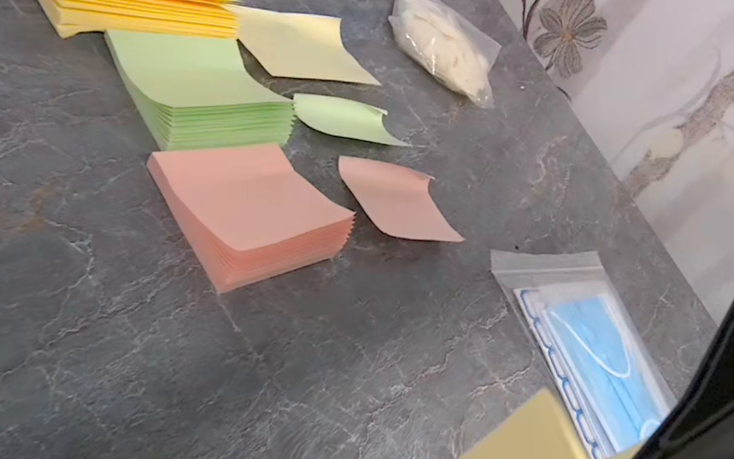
farther of the point at (368, 94) and the point at (657, 458): The point at (368, 94)
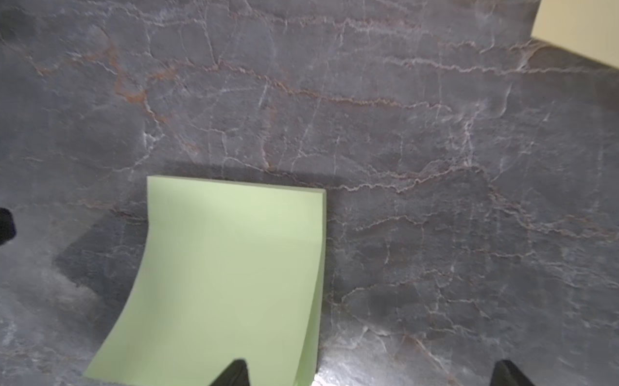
farther of the point at (128, 347) and the point at (241, 385): The point at (128, 347)
